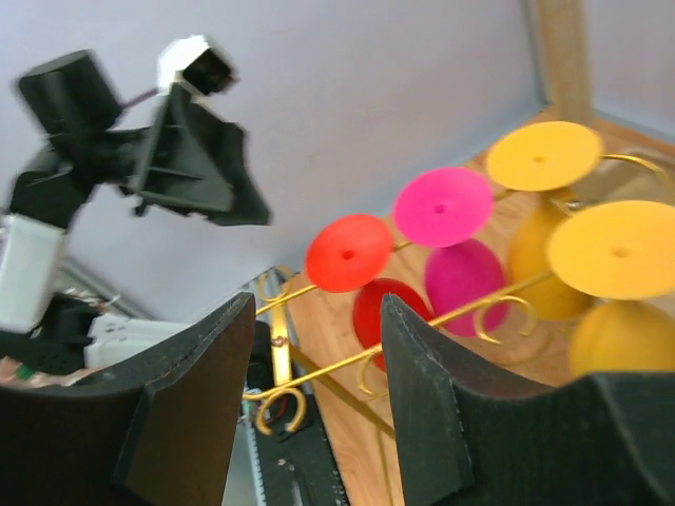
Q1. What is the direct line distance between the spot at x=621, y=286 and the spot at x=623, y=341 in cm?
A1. 7.3

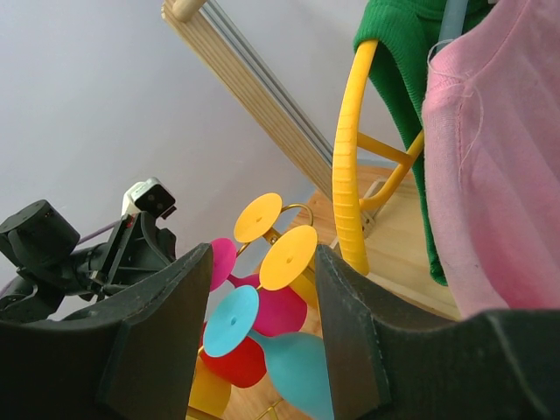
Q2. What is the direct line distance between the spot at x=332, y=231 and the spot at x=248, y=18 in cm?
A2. 55.7

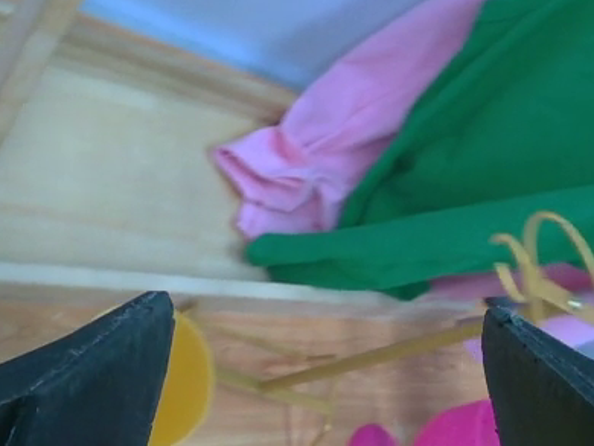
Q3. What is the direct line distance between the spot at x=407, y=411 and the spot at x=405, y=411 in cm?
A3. 0.3

